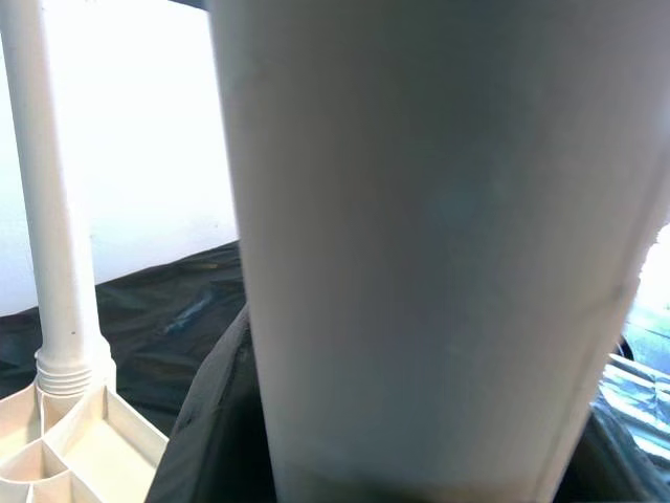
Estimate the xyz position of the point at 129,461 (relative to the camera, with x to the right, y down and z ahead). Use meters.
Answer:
(-0.161, 0.163, 0.320)

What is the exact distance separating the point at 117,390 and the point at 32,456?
0.299ft

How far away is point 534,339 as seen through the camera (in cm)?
4.8

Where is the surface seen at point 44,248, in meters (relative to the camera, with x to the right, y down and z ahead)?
(-0.245, 0.001, 0.348)

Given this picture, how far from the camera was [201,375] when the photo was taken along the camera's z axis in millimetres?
70

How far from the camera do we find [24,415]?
0.339 m

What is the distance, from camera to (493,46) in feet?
0.119

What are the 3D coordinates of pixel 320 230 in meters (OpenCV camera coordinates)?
(-0.002, -0.002, 0.046)

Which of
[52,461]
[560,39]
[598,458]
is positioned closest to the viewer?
[560,39]

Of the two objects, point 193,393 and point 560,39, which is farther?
point 193,393

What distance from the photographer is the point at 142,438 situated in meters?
0.336

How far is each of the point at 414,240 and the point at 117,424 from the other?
390mm

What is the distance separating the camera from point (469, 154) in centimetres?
4.0

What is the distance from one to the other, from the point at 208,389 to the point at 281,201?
0.115 ft

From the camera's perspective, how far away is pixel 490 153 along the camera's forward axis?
3.9 cm

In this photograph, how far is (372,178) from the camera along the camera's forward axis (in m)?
0.042

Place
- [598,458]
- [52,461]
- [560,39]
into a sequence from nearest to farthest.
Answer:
[560,39] < [598,458] < [52,461]

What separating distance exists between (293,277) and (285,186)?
1.1 centimetres

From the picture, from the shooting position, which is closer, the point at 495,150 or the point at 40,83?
the point at 495,150

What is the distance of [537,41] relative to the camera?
36 mm

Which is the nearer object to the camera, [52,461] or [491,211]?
[491,211]

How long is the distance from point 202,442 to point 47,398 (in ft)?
1.248

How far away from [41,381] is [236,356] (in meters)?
0.384
